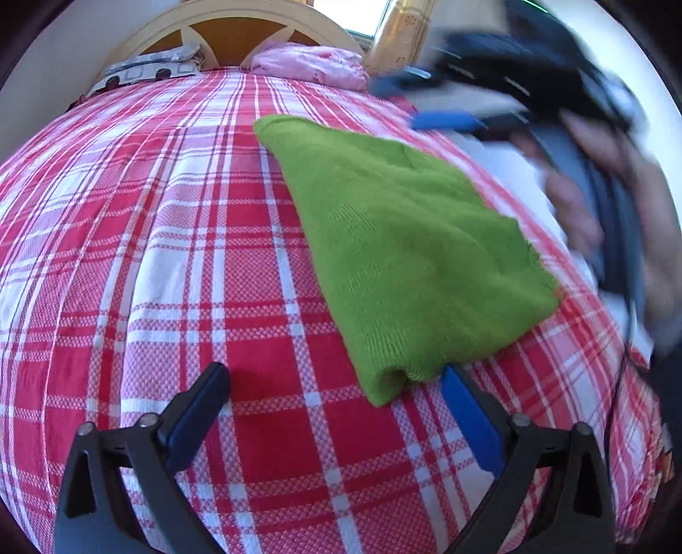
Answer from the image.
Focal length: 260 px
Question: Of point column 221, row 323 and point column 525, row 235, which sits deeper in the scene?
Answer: point column 525, row 235

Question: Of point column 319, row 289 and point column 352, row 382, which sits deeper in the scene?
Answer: point column 319, row 289

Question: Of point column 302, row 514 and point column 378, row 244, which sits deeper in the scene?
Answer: point column 378, row 244

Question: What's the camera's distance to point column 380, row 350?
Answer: approximately 0.10 m

